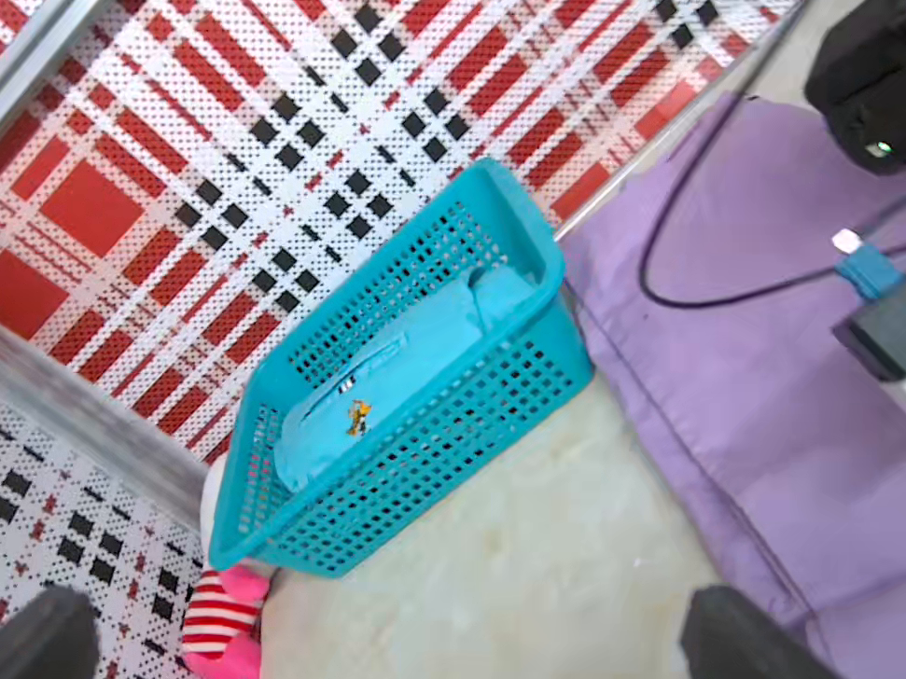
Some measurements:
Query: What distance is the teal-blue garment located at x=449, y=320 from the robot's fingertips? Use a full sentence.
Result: The gap from the gripper tips to the teal-blue garment is around 0.409 m.
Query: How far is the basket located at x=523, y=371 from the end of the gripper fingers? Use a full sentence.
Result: The basket located at x=523, y=371 sits 0.363 m from the gripper's fingertips.
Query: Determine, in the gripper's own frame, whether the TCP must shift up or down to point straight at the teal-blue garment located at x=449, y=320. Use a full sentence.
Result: For pointing at the teal-blue garment located at x=449, y=320, the required vertical shift in the end effector's frame is down.
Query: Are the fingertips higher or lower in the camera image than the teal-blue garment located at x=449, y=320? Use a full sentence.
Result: In the camera image, the fingertips appear lower than the teal-blue garment located at x=449, y=320.
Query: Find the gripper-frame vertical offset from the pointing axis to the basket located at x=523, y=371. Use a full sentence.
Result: In the end effector's frame, the vertical correction needed to align with the basket located at x=523, y=371 is 0.172 m down.
